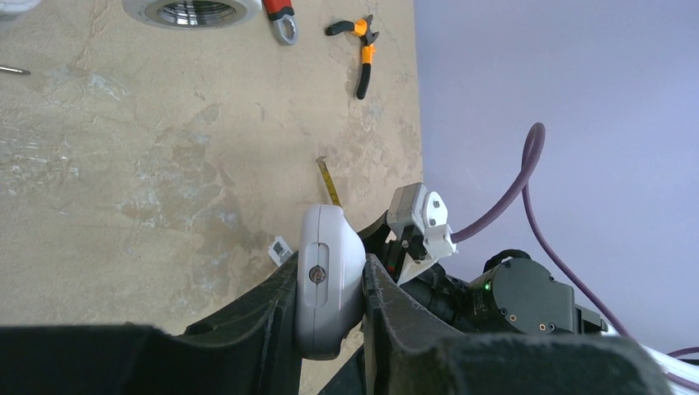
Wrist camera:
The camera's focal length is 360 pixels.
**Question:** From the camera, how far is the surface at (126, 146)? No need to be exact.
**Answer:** 23 centimeters

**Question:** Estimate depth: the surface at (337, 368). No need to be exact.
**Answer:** 47 centimeters

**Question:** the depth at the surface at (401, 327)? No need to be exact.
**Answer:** 7 centimeters

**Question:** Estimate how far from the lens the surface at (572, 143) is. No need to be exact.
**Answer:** 67 centimeters

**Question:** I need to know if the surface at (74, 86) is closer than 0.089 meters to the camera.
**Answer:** no

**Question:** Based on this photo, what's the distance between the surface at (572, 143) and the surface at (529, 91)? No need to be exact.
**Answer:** 13 centimeters

